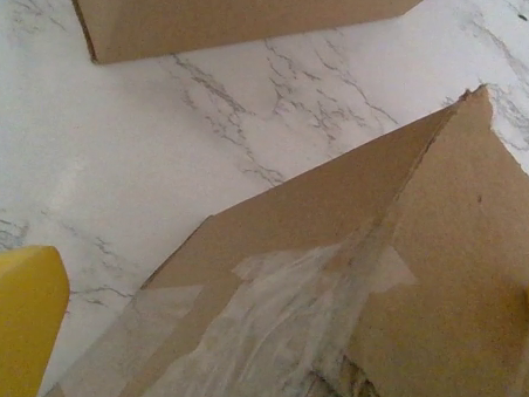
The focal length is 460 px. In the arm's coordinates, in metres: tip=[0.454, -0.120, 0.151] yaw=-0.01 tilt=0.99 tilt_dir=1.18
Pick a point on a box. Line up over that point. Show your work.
Box: at (387, 262)
Spot straight below the gripper: (296, 274)
Offset right in the image ~ 0.004 m
Offset up in the image ~ 0.001 m
Image right, in the arm's axes = (cos(yaw), sin(yaw)) = (cos(-0.01), sin(-0.01)) = (1.000, -0.010)
Image up, in the arm's axes = (-sin(yaw), cos(yaw)) = (0.010, 1.000)
Move = offset right * image right + offset up * image up = 0.004 * (1.000, -0.010) + 0.001 * (0.010, 1.000) = (0.004, 0.001) m
Target = tip + move = (0.454, -0.120) + (0.004, 0.001) = (0.458, -0.119) m
Length of the move = sqrt(0.004**2 + 0.001**2) = 0.004 m
Lined up to begin with (within 0.02 m)? 0.004 < 0.02, so yes
